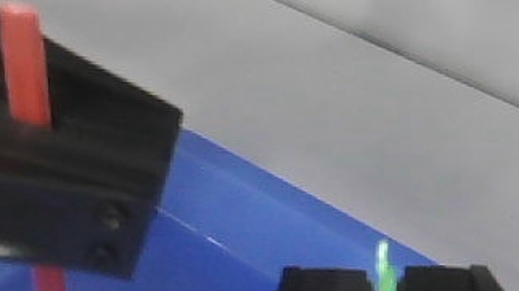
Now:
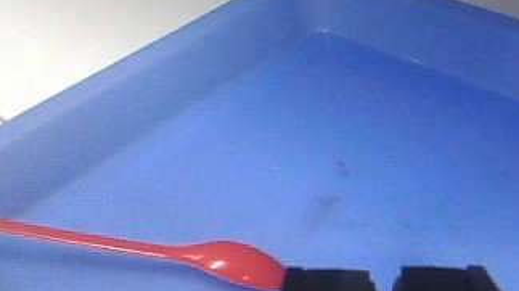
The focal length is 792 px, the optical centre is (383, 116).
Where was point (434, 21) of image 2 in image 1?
[280, 218]
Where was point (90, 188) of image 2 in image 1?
out of view
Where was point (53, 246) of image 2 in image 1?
out of view
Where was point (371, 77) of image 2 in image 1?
[194, 283]
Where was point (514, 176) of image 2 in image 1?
out of view
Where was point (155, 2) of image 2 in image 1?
out of view
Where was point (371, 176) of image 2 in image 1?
out of view
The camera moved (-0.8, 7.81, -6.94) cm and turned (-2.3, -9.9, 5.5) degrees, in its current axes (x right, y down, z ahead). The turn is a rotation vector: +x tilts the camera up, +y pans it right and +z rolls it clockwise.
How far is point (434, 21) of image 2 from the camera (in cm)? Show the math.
Same point in image 1: (280, 218)
Lens distortion: small
Corrected for the turn = (280, 218) rotated by (2.3, 9.9, -5.5) degrees = (426, 188)
Disparity in y = 188 - 21 = 167 px
Pixels from centre = 188 - 116 = 72 px
Depth = (focal length * move down - pixels from centre * move ahead) / disparity = (792 * 7.81 - 72 * (-6.94)) / 167 = (6185.52 - (-499.68)) / 167 = 6685.2 / 167 = 40.0 cm
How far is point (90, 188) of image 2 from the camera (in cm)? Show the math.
Same point in image 1: out of view, so can't triangulate
Depth ~ 33.5 cm
